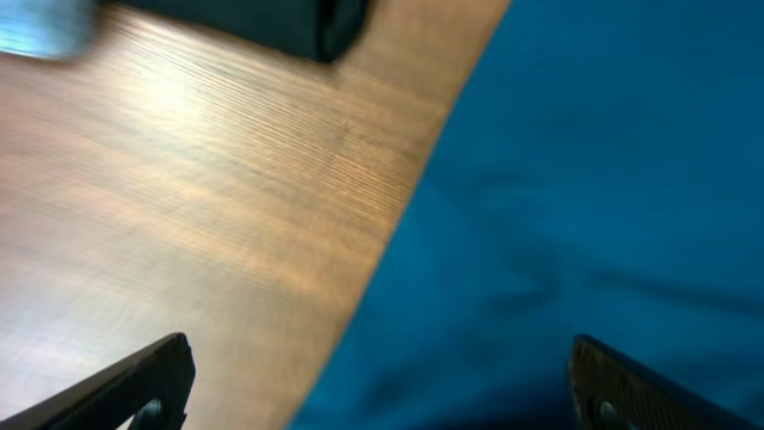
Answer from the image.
In the gripper's camera frame, the direction toward the dark cloth at (x=306, y=28) is up.
Depth-wise, along the approach, the dark cloth at (x=306, y=28) lies in front of the fingers by 140 mm.
The camera sees the blue cloth at (x=581, y=227) at a depth of 256 mm.
